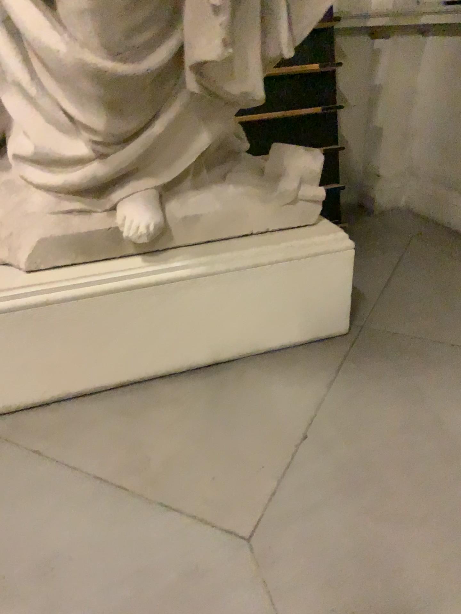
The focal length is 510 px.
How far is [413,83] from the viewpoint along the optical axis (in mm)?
3369

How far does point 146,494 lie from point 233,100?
4.20ft

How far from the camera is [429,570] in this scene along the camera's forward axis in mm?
1324

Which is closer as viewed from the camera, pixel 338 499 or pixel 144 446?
pixel 338 499

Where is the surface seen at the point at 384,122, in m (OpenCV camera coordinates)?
(1.09, -1.25, 3.59)

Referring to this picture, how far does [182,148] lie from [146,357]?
830mm

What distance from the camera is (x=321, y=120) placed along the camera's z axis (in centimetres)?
335

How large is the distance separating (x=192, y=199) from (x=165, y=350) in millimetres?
619

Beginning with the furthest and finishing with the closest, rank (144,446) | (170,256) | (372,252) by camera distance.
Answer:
(372,252), (170,256), (144,446)

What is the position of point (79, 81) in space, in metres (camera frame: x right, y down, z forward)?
(-0.46, -0.67, 1.55)

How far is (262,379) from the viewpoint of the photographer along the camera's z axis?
2.09 metres

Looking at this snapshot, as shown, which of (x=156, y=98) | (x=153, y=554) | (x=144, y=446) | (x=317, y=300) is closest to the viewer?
(x=153, y=554)

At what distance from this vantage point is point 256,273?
2064 millimetres

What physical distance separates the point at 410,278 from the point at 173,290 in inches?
58.1

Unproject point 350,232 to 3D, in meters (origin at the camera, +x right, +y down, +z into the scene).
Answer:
(0.83, -0.47, 3.51)

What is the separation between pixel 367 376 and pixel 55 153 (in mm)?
1483

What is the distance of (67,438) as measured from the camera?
1.83 m

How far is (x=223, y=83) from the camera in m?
1.54

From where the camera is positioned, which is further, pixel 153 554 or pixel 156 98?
pixel 156 98

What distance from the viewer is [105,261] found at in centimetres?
196

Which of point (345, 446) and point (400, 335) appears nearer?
point (345, 446)

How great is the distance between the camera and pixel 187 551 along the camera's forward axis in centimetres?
140

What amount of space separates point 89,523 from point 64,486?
18 centimetres
